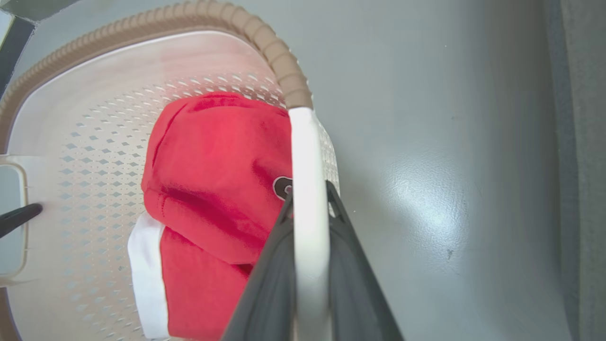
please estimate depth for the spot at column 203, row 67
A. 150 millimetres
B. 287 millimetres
A
